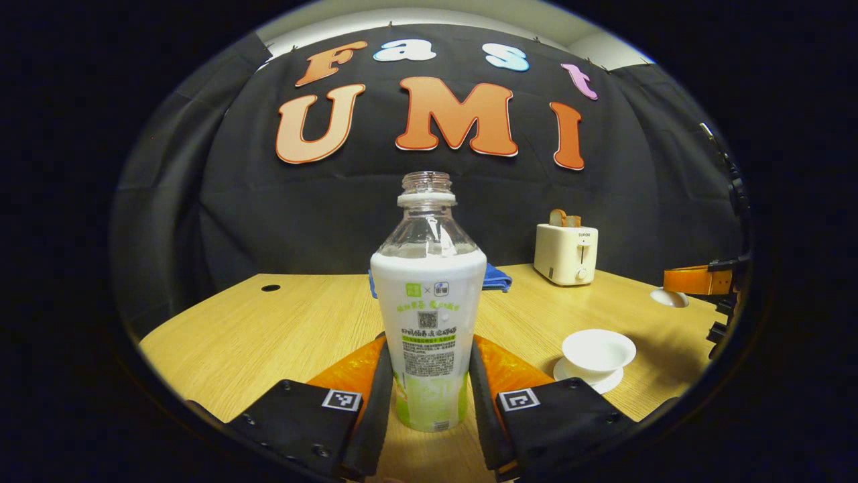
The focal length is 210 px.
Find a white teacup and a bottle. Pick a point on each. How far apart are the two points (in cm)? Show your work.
White teacup: pixel (591, 354), depth ≈ 14.2 cm
Bottle: pixel (427, 262), depth ≈ 8.6 cm
Difference across the image ≈ 20.2 cm
Depth difference = 14.2 − 8.6 = 5.6 cm
Total distance = √(difference across the image² + depth difference²) = √(20.2² + 5.6²) = 21.0 cm
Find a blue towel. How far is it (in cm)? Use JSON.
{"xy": [499, 280], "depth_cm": 52.0}
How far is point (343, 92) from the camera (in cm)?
50.1
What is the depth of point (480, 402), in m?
0.068
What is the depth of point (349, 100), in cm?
51.2
